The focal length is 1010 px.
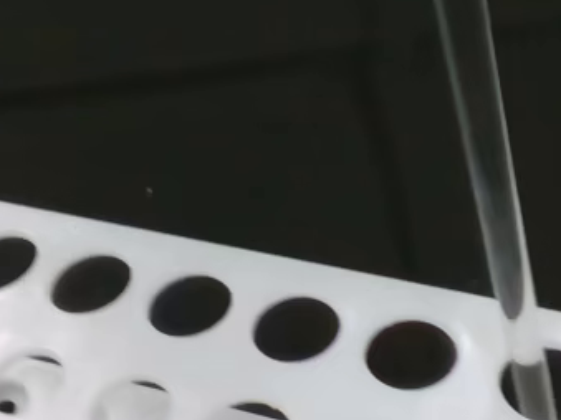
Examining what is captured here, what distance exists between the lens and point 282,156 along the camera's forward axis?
421 mm

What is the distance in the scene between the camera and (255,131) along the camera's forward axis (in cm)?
43.4

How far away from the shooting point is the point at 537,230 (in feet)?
1.230

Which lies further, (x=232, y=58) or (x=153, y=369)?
(x=232, y=58)

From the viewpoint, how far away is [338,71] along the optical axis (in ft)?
1.498

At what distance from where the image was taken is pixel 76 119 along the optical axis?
0.453 metres

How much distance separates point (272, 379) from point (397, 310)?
35mm

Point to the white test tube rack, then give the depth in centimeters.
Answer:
(257,381), 23.3 centimeters

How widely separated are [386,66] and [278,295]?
0.742ft

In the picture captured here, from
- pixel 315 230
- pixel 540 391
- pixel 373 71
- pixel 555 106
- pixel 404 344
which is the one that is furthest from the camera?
pixel 373 71

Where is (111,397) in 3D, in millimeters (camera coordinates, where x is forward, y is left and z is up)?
(240, 40, -45)

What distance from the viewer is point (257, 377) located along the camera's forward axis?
234mm

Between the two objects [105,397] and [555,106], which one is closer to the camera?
[105,397]

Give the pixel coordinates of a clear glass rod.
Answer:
(474,133)

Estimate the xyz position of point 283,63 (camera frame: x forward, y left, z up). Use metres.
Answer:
(0.465, -0.002, 0.068)

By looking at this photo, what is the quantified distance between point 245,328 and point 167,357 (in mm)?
20

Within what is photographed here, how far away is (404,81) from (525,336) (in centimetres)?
24.1

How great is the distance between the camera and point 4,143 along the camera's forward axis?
0.448 meters

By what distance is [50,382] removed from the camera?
0.338 meters
